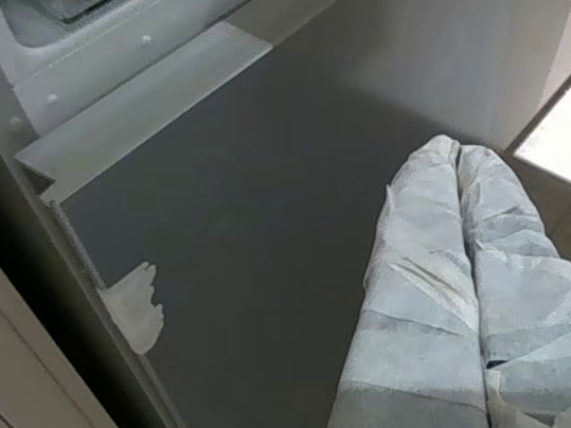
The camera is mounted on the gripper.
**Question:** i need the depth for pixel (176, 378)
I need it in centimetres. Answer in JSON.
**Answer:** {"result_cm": 65.3}

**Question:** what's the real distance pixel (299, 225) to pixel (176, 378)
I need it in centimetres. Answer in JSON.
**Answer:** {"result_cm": 18.1}

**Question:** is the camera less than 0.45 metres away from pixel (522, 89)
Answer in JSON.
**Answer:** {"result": false}

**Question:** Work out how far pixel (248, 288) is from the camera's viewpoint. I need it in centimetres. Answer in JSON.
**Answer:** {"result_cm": 66.5}

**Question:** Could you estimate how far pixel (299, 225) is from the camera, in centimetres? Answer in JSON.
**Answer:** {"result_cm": 68.1}

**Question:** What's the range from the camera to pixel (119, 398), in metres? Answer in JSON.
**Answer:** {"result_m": 0.704}

